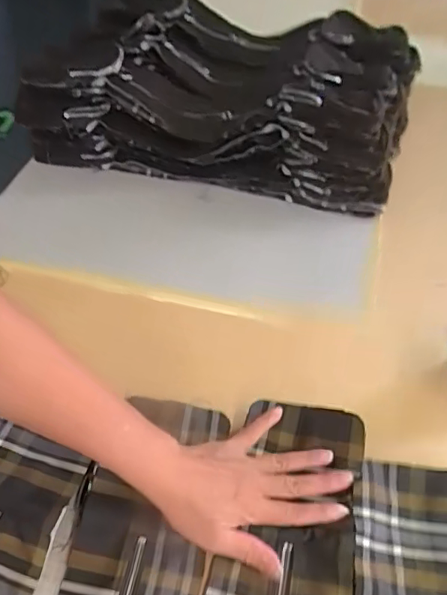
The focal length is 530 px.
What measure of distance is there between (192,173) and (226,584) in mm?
573

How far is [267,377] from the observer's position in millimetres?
640

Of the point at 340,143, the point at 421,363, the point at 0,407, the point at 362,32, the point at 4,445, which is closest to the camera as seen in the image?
the point at 0,407

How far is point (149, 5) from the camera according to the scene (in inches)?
35.93

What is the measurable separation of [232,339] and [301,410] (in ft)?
0.51

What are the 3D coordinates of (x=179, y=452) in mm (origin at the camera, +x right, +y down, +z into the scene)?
(-36, 129, 422)

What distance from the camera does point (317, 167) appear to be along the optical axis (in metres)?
0.78

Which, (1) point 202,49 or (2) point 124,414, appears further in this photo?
(1) point 202,49

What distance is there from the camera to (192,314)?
0.65m

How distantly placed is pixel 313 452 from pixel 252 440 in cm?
5.8

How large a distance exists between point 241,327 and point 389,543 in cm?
29.2

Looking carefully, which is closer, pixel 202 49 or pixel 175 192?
pixel 175 192

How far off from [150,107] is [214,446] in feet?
1.70

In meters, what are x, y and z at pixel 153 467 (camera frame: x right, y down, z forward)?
(-0.055, 0.135, 0.400)

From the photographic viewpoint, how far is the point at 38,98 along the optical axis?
0.74m

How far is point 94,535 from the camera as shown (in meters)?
0.44

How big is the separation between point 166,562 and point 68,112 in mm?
597

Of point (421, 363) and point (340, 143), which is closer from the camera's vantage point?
point (421, 363)

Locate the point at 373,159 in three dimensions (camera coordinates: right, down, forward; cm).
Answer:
(19.4, -17.5, 74.6)

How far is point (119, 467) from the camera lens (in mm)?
395

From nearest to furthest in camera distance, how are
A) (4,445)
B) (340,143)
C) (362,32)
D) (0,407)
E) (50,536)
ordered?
1. (0,407)
2. (50,536)
3. (4,445)
4. (340,143)
5. (362,32)

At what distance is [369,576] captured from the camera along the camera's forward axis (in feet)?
1.36

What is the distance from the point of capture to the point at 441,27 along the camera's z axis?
0.98 meters
